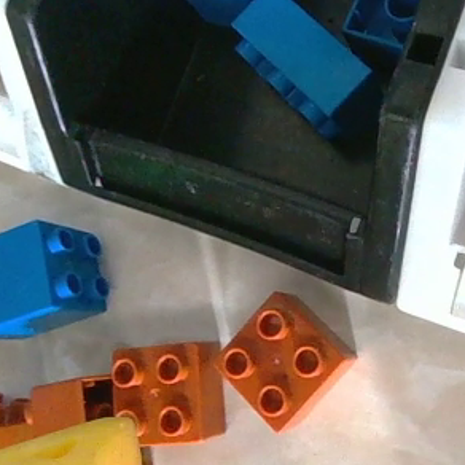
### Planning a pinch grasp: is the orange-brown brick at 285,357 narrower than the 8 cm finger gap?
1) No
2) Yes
2

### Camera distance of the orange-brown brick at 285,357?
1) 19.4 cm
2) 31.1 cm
1

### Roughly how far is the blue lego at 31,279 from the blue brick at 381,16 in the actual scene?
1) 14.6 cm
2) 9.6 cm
1

